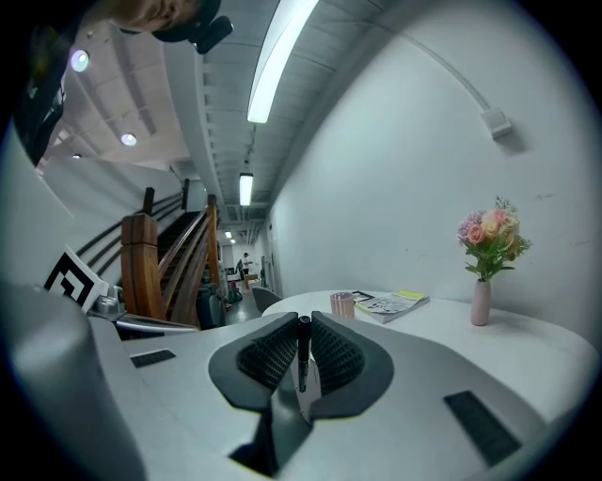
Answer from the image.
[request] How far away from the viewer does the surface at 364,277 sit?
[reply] About 87.8 centimeters.
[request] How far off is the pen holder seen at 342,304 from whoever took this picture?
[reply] About 46.4 centimeters.
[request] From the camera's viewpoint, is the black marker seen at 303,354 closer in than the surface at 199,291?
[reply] Yes.
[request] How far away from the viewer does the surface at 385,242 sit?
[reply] About 72.4 centimeters.
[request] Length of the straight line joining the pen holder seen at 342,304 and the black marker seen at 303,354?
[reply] About 39.8 centimeters.
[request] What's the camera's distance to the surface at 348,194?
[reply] About 97.7 centimeters.
